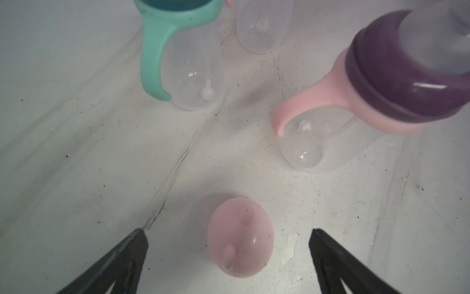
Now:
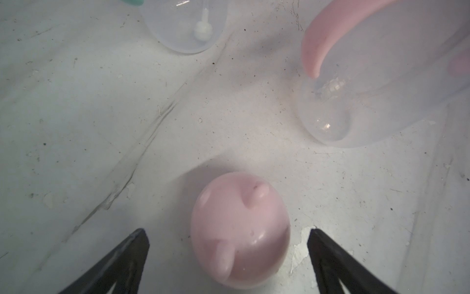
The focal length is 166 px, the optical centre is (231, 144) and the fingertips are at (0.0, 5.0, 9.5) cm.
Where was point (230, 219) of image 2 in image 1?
[232, 232]
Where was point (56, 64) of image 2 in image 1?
[106, 127]
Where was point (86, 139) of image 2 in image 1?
[131, 180]
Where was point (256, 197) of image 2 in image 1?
[248, 216]
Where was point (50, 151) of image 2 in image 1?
[108, 191]
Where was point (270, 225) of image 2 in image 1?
[259, 234]
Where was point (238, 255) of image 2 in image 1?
[238, 254]
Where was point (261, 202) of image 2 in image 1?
[251, 220]
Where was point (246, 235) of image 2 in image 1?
[243, 241]
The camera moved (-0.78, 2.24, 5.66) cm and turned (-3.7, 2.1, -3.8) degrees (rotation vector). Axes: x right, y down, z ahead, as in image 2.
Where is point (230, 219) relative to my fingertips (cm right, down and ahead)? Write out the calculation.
Same point in image 1: (232, 232)
Lens distortion: small
Without the rotation = (232, 232) rotated by (3.7, -2.1, 3.8) degrees = (221, 218)
Disparity in x = 221 − 230 = -9 px, too small to triangulate
Depth by eye ≈ 8.6 cm
Right of the camera ≈ 0.0 cm
Down from the camera ≈ 3.6 cm
Offset = (right, down, depth) − fingertips = (0.0, 3.6, 8.6) − (0.0, 5.0, 9.5) = (0.0, -1.4, -0.9) cm
If I closed now, would that point be between the fingertips? maybe
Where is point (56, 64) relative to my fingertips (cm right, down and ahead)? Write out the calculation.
Same point in image 1: (106, 127)
Lens distortion: small, but non-square pixels can throw off triangulation
Depth by eye ≈ 14.9 cm
Right of the camera ≈ -15.8 cm
Down from the camera ≈ -6.8 cm
Offset = (right, down, depth) − fingertips = (-15.8, -6.8, 14.9) − (0.0, 5.0, 9.5) = (-15.8, -11.8, 5.4) cm
If I closed now, would that point be between the fingertips? no
